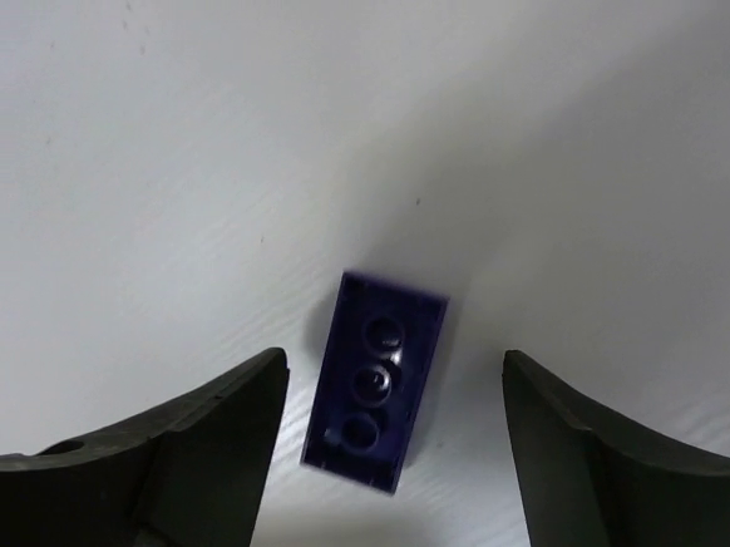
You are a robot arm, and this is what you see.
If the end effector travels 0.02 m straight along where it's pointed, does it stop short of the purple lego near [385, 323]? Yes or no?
No.

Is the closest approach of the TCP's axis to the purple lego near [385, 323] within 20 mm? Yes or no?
Yes.

